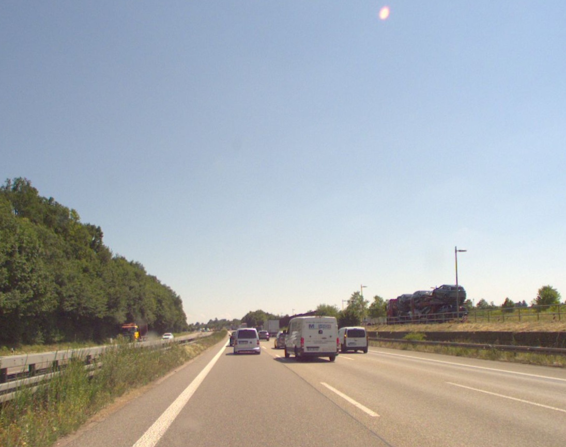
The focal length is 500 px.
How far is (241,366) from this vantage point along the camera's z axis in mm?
22049

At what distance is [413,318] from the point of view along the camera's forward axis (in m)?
59.4

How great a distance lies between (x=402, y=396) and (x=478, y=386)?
336cm

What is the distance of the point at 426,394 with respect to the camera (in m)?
12.1

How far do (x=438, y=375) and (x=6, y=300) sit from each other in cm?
4540

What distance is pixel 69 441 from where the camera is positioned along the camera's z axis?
22.2 ft

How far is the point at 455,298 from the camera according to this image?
167 feet

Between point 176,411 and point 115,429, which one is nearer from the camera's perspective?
point 115,429

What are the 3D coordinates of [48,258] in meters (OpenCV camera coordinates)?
(-31.83, 4.50, 65.52)

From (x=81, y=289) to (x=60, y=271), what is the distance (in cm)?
679

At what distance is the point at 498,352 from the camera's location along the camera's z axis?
2617 cm

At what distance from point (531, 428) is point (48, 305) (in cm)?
6327

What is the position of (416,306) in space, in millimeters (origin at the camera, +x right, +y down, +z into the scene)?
(15795, 10124, 61340)

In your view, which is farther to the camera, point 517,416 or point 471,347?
point 471,347

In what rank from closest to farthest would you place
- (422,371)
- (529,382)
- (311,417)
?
1. (311,417)
2. (529,382)
3. (422,371)

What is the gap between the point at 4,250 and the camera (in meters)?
49.2

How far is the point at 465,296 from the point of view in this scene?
167 feet

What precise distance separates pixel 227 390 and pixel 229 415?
4.10m

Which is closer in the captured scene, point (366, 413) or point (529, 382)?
point (366, 413)

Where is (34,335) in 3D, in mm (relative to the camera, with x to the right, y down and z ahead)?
(-32028, 13929, 60223)

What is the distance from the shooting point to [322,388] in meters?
13.0

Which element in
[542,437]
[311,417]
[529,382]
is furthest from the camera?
[529,382]

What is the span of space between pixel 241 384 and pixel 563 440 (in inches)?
354
